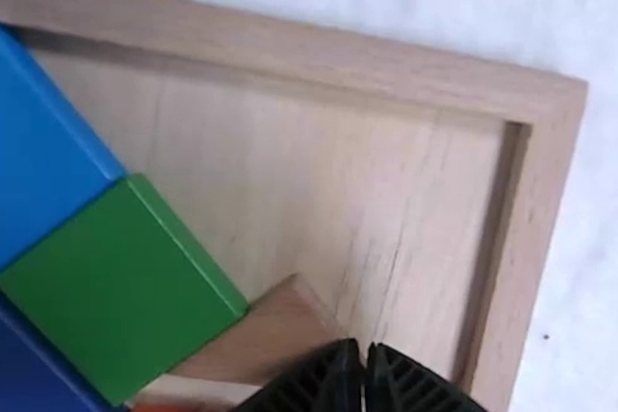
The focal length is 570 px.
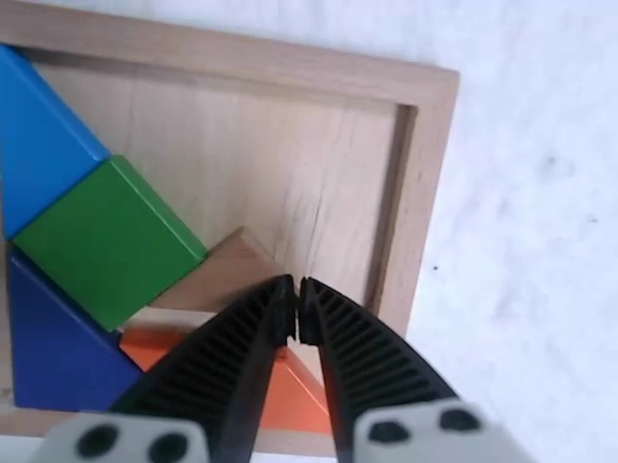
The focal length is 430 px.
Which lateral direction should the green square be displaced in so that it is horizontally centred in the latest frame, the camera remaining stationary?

Right

